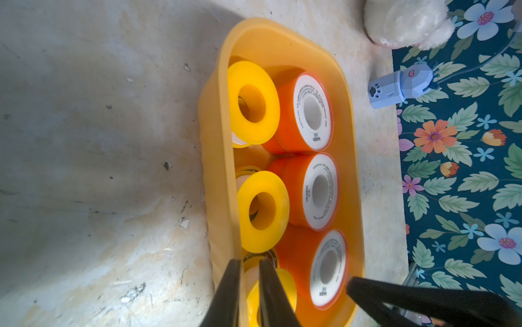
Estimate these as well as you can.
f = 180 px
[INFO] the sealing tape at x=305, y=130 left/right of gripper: Right
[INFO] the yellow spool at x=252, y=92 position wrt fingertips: 0.1 cm left / 7.0 cm up / 9.0 cm forward
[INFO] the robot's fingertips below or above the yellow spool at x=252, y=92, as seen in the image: Below
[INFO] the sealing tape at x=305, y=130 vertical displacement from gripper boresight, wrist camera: 3.8 cm up
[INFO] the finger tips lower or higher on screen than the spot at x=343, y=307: Higher
